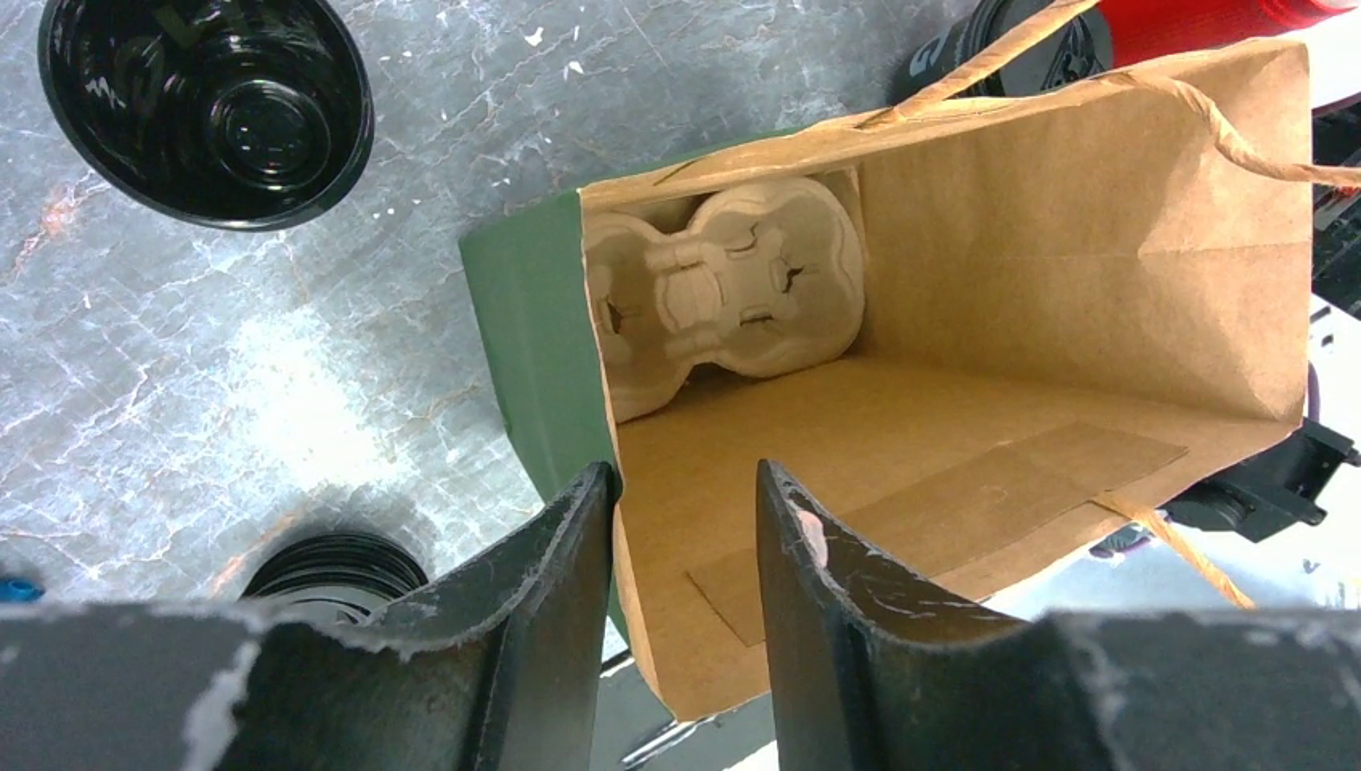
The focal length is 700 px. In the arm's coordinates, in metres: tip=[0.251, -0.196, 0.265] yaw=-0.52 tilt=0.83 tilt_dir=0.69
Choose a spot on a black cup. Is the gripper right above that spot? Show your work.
Black cup: at (211, 97)
Spot straight below the gripper: (522, 369)
Offset right in the picture ≈ -0.130 m
Offset up in the picture ≈ 0.122 m
Picture right, in the arm's axes = (cos(yaw), sin(yaw)) = (cos(-0.52), sin(-0.52)) = (0.868, -0.497)
Picture up, in the arm's axes = (-sin(yaw), cos(yaw)) = (0.497, 0.868)
Move = offset right * picture right + offset up * picture up = -0.130 * (0.868, -0.497) + 0.122 * (0.497, 0.868) = (-0.052, 0.171) m
Goal = tip + move = (0.251, -0.196) + (-0.052, 0.171) = (0.199, -0.025) m
Distance to move = sqrt((-0.052)^2 + 0.171^2) = 0.179 m
Lined up (within 0.02 m)? 0.179 >= 0.02, so no
